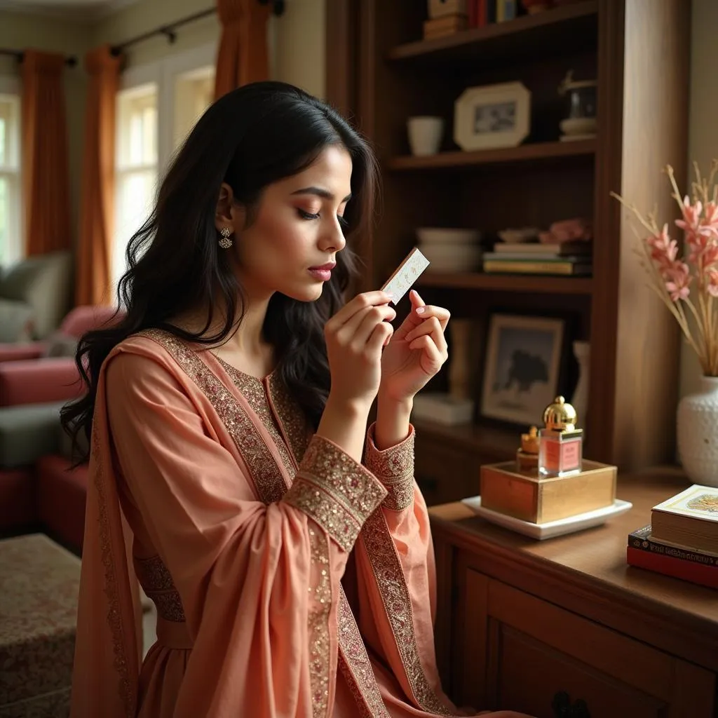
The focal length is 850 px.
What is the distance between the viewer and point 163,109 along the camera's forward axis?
469cm

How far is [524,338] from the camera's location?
246 cm

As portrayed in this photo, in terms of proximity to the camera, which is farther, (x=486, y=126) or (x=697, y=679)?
(x=486, y=126)

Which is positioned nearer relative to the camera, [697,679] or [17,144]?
[697,679]

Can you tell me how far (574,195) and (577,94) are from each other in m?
0.36

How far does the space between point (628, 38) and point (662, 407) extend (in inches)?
32.6

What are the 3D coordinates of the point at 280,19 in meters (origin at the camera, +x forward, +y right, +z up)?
(3.61, -0.33, 1.44)

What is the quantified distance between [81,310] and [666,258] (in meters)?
3.95

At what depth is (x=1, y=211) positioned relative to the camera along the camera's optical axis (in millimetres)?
5941

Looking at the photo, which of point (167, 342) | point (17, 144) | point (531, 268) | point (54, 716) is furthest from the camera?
point (17, 144)

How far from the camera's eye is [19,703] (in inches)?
67.7

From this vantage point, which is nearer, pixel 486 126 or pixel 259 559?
pixel 259 559

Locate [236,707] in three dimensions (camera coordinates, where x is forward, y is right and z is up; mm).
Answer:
(1058, -152, -434)

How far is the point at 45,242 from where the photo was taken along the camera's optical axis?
584 centimetres

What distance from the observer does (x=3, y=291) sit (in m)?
5.52

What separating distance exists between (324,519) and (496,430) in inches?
55.7

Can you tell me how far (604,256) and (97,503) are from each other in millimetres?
1188

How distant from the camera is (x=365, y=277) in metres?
2.49

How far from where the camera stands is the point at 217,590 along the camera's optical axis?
1.07 metres

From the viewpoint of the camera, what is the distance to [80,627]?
125 centimetres

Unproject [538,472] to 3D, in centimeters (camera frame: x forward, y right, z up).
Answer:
(147, 31, -20)

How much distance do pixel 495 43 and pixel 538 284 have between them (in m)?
0.70

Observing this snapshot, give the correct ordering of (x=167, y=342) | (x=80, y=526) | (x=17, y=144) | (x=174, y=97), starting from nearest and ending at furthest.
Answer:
(x=167, y=342) → (x=80, y=526) → (x=174, y=97) → (x=17, y=144)
